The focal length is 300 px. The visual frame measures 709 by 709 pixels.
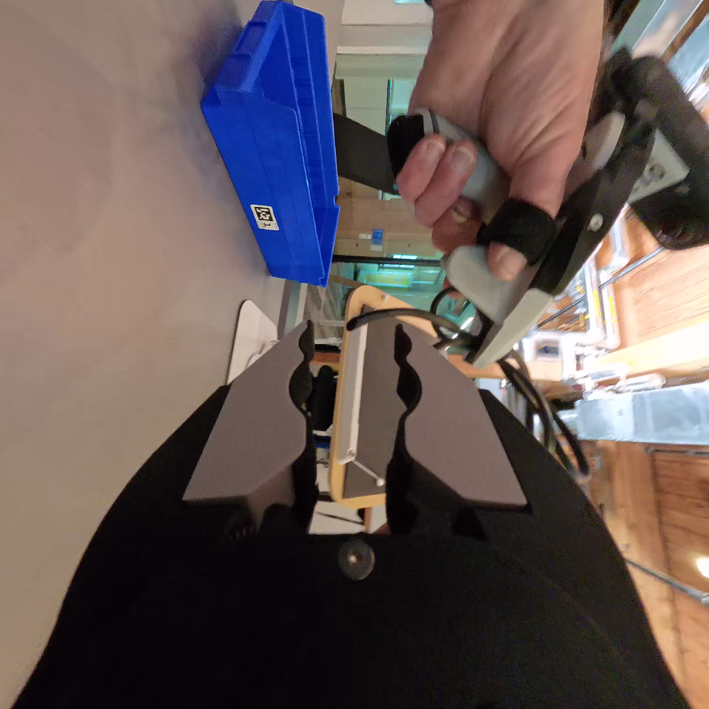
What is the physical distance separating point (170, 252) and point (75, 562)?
25.3 centimetres

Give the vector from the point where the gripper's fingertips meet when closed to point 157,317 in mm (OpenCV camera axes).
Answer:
(-179, -19, 117)

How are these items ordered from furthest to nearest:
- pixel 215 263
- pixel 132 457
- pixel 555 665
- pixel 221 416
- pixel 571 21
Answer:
pixel 215 263 > pixel 132 457 > pixel 571 21 > pixel 221 416 > pixel 555 665

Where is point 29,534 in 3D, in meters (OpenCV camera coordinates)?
(-0.194, 0.108, 0.178)

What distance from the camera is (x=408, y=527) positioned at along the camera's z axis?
270 millimetres

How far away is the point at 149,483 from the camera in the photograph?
0.07 meters

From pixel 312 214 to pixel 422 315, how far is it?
0.28 metres

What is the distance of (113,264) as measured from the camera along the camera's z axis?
0.22 m

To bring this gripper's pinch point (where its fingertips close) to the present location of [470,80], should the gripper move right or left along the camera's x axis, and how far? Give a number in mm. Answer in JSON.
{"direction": "right", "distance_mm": 57}

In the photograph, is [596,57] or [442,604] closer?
[442,604]

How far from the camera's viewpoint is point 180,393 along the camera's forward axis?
31.0 cm

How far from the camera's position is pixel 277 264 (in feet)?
1.65

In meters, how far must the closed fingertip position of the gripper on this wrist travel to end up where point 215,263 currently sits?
0.28

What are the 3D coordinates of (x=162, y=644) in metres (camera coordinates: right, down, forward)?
(-0.026, 0.040, 0.041)

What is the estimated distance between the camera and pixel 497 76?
5.57 inches

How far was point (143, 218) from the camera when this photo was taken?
0.25 meters

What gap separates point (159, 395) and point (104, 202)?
16.1cm

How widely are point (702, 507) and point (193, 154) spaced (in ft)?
12.15

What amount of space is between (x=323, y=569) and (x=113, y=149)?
0.981 ft

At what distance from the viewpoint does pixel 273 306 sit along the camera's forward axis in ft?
1.85

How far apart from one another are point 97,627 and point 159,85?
362 millimetres

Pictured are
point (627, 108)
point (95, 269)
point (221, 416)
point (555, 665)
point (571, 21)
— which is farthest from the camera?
point (95, 269)

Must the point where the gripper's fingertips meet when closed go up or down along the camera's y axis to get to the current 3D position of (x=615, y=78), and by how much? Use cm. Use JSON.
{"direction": "up", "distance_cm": 13.3}

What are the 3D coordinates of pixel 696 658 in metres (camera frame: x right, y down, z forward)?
(2.558, 2.268, 2.221)

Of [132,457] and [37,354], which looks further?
[132,457]

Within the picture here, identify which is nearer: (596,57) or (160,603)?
(160,603)

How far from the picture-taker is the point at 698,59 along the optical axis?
75.75 inches
